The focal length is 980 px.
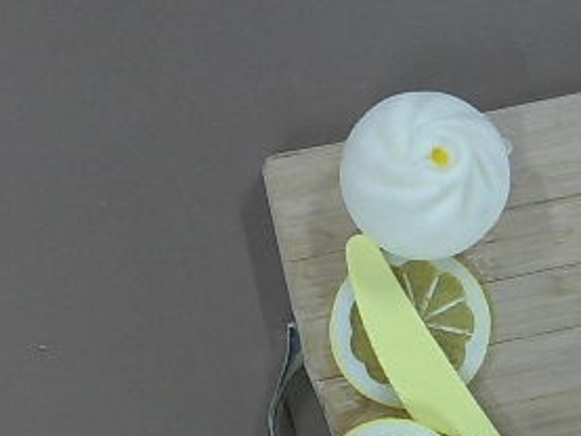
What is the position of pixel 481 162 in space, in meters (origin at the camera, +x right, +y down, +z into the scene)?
(0.065, -0.019, 0.333)

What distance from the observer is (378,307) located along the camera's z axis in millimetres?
351

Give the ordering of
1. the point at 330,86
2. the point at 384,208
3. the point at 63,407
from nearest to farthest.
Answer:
the point at 384,208 < the point at 63,407 < the point at 330,86

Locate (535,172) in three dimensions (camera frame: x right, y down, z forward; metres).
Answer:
(0.093, -0.017, 0.370)

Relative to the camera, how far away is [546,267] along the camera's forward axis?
36.4 centimetres

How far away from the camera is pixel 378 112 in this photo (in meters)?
0.34

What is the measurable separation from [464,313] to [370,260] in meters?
0.04

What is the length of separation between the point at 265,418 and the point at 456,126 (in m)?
0.13

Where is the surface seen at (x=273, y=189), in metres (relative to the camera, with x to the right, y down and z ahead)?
(-0.006, -0.011, 0.366)

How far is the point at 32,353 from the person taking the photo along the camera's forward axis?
1.197 ft

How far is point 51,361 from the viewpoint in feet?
1.20

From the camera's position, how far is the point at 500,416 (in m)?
0.35

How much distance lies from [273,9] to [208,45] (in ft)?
0.10

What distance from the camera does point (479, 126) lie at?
0.34 metres

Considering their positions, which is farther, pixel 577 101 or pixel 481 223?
pixel 577 101

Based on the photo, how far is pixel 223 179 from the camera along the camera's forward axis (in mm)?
379

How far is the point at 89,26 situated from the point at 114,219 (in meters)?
0.08

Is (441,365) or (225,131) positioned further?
(225,131)

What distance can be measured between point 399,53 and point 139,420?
6.89 inches

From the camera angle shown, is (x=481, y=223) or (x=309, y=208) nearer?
(x=481, y=223)

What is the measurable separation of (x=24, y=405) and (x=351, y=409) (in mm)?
122

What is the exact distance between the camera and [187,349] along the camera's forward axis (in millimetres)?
367

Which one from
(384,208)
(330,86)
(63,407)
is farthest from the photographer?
(330,86)
